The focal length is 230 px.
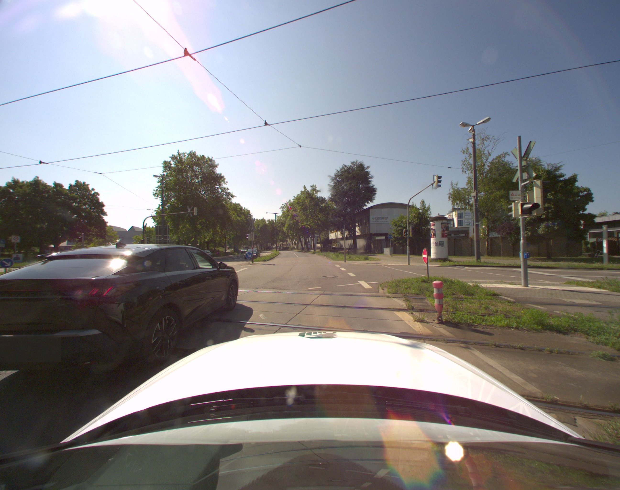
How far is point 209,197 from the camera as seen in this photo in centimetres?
4144

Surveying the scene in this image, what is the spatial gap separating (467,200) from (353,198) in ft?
68.4

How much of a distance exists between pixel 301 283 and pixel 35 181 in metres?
47.7

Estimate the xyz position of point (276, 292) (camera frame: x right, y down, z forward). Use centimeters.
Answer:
(-129, 162, 782)

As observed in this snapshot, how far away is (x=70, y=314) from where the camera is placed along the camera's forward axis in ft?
6.84

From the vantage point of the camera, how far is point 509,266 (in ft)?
51.3

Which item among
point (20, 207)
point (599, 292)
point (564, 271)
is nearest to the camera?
point (599, 292)

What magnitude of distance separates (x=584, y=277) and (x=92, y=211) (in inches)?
2421

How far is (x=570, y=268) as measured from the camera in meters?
14.5

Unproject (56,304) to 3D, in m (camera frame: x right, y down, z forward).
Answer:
(-2.24, 0.52, 2.02)

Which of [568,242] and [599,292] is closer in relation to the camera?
[599,292]

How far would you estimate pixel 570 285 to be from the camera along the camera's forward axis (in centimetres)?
791

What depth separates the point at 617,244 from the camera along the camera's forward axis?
72.8 feet

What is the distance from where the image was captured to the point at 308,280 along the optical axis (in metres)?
10.0

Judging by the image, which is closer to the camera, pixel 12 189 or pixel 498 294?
pixel 498 294

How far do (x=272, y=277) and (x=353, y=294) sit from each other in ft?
16.2

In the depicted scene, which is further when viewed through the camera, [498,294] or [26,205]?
[26,205]

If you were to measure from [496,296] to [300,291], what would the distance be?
578 centimetres

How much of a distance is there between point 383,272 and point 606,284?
300 inches

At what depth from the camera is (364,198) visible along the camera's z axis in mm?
42884

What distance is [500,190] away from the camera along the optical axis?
77.6ft

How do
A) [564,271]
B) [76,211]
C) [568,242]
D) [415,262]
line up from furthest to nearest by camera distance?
1. [76,211]
2. [568,242]
3. [415,262]
4. [564,271]

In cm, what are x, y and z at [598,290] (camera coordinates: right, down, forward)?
(863, 141, 704)
